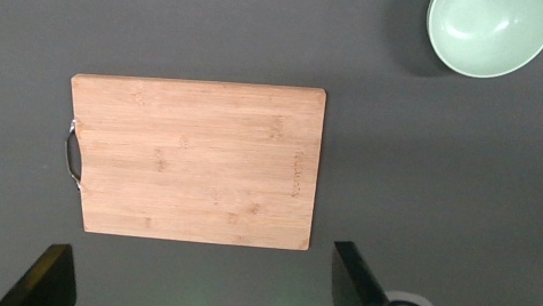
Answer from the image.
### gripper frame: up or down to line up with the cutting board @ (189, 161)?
down

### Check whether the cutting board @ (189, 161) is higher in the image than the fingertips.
yes

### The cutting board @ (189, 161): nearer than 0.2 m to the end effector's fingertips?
no

